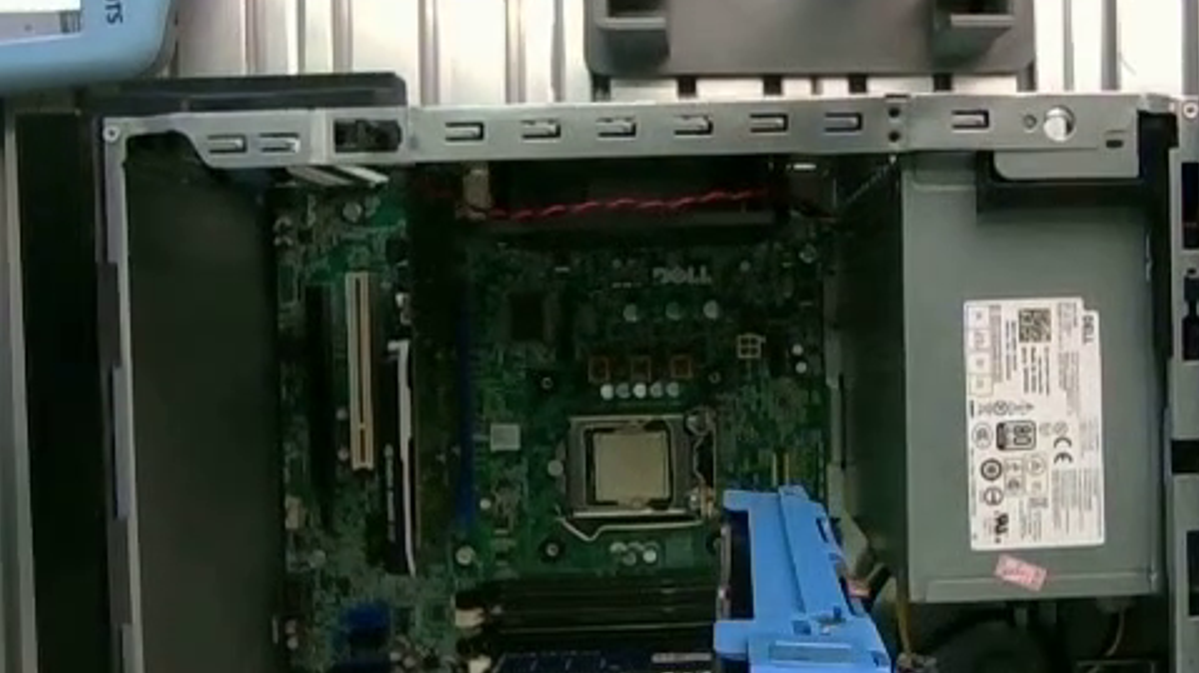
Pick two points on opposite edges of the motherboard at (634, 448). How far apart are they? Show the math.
Actual span: about 24.2 cm
Edges: (283, 455), (826, 445)
Span in pixels = sqrt((826 - 283)^2 + (455 - 445)^2) = 543 px
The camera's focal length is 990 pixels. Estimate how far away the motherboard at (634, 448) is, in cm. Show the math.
Distance from the camera = focal length * actual span / span in pixels = 990 * 24.2 / 543 = 44.1 cm
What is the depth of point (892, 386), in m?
0.332
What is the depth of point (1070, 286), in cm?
30.6
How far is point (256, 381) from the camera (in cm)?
42.1
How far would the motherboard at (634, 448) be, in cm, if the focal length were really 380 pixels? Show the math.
Distance from the camera = focal length * actual span / span in pixels = 380 * 24.2 / 543 = 16.9 cm
